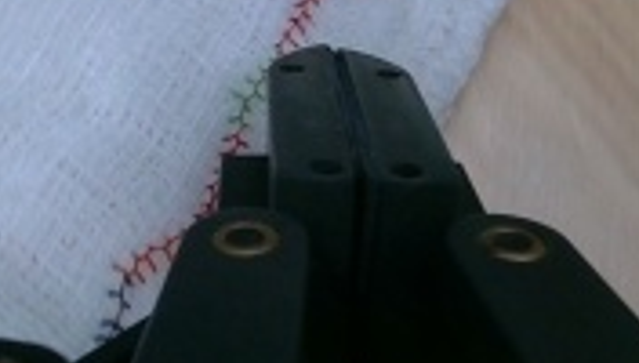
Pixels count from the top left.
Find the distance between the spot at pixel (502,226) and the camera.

about 74 mm

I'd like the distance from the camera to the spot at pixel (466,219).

about 74 mm

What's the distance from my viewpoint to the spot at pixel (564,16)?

about 128 mm

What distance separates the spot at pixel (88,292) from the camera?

about 93 mm

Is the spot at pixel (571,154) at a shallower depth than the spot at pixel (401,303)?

no

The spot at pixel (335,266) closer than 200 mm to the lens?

yes

